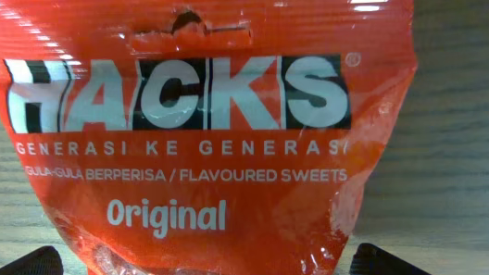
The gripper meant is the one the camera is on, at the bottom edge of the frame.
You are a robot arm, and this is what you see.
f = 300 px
Prompt: To center the packet near (199, 105) on the gripper's axis, what sideways and vertical motion is required? (Unit: m) A rough figure will do. Reply in plain English.
Response: The alignment correction needed for the packet near (199, 105) in the tool frame is 0.00 m left and 0.05 m up.

